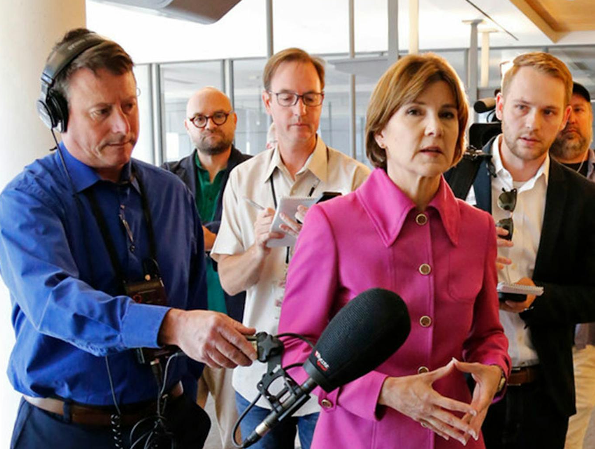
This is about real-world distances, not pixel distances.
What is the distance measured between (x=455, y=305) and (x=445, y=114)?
16.3 inches

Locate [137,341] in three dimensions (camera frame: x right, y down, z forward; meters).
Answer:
(-0.31, 0.23, 1.56)

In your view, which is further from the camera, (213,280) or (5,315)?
(213,280)

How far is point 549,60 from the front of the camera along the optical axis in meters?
2.35

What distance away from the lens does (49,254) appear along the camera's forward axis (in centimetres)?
166

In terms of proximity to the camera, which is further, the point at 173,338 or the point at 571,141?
the point at 571,141

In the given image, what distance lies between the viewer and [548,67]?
2333 millimetres

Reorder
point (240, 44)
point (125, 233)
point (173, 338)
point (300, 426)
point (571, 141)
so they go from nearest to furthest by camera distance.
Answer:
point (173, 338) → point (125, 233) → point (300, 426) → point (571, 141) → point (240, 44)

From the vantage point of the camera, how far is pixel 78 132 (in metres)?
1.82

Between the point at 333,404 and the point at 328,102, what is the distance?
12.4 meters

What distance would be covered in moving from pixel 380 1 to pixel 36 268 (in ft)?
29.7

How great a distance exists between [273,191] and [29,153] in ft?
2.67

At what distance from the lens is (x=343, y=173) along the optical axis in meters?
2.66

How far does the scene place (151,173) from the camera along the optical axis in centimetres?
204

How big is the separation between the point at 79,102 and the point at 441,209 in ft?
2.77

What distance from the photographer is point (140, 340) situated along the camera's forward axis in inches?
61.3

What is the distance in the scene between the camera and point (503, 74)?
250 centimetres

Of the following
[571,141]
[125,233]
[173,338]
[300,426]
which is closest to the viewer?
[173,338]

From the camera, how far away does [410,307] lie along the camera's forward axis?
1.65 m

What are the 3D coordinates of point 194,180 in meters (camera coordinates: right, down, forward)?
(-0.54, -0.23, 4.16)

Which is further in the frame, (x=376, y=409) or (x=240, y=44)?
(x=240, y=44)

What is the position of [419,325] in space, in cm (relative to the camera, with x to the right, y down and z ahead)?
(25, 21, 164)

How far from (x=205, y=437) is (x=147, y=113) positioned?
41.8 ft
